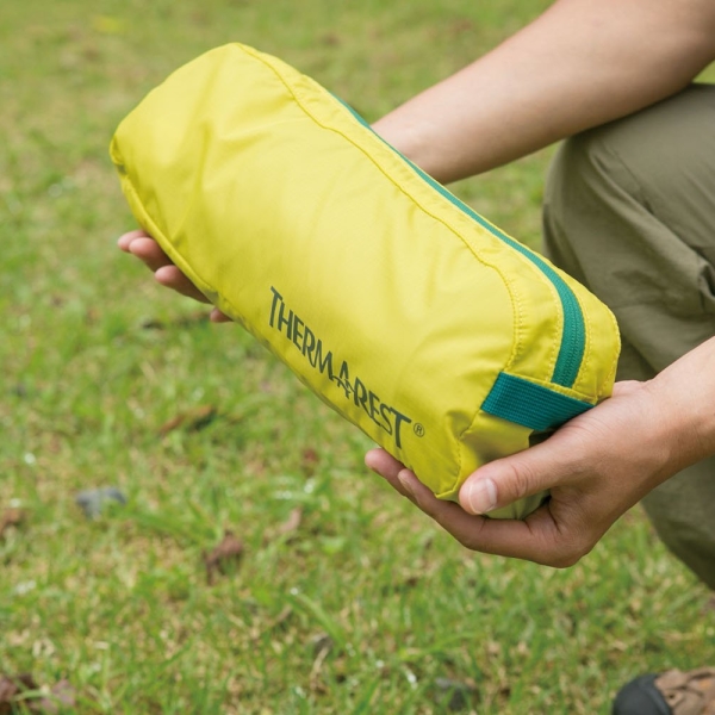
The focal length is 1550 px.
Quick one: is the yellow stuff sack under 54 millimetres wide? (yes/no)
No
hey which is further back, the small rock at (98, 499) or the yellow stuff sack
The small rock
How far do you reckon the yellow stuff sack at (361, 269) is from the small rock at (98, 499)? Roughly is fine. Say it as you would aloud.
Four hundred fifty-eight millimetres
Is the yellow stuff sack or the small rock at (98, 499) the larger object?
The yellow stuff sack
